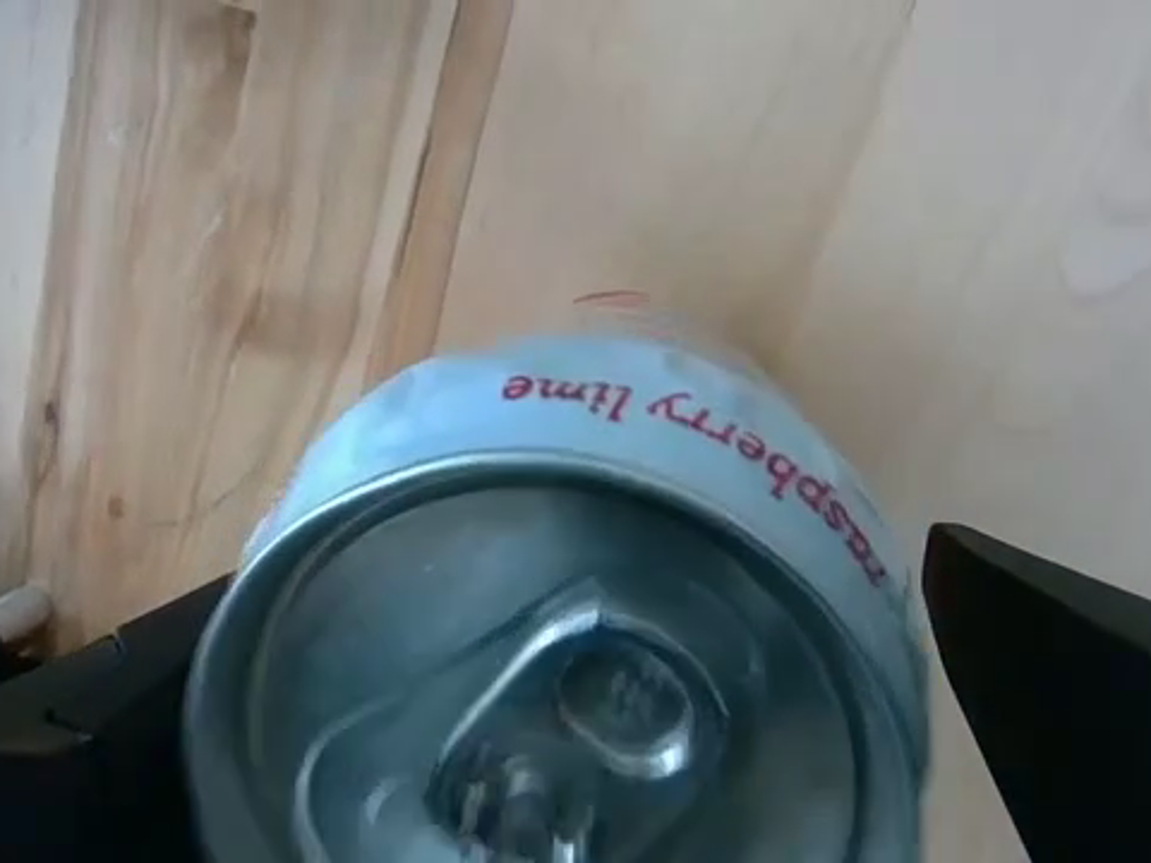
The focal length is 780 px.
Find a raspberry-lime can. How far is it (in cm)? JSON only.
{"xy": [571, 626], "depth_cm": 6.8}
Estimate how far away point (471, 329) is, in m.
0.178
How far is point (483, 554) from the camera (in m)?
0.068
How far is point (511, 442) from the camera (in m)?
0.063
